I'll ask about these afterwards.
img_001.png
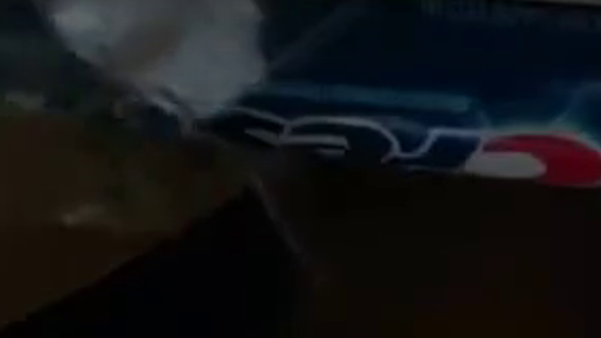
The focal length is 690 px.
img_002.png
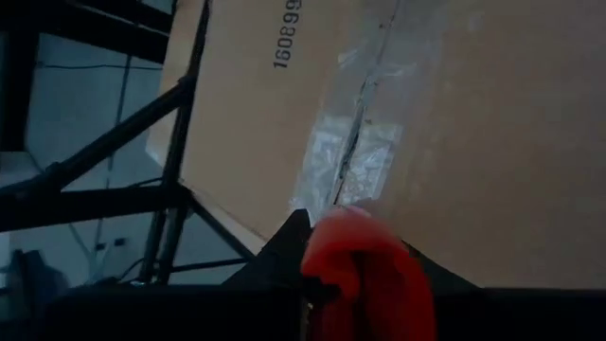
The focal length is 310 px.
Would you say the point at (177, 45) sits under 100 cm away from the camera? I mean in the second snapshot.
yes
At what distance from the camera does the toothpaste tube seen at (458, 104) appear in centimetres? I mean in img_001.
~8.4 cm
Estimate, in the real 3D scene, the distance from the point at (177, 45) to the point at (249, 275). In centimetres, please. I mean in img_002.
~60.2 cm
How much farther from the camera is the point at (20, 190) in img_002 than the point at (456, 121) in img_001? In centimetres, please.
28.0 cm
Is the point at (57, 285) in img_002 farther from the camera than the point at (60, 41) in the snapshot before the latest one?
yes
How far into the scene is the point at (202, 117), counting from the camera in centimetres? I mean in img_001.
~9.5 cm
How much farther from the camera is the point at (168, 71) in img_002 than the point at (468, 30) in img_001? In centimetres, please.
49.9 cm
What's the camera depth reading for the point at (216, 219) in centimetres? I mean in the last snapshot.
~51.8 cm
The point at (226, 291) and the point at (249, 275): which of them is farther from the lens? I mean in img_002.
the point at (249, 275)
